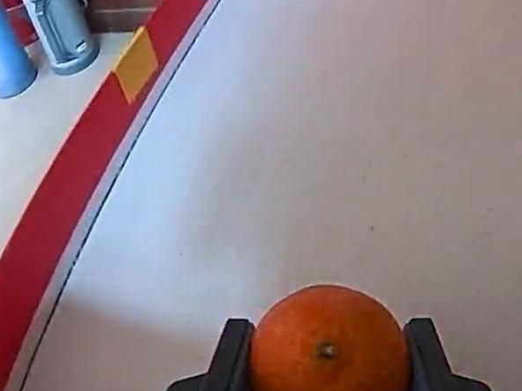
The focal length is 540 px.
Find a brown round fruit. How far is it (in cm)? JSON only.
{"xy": [329, 360], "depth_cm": 9.4}
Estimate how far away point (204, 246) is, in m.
0.15
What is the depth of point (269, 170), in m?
0.17
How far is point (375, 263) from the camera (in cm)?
15.1
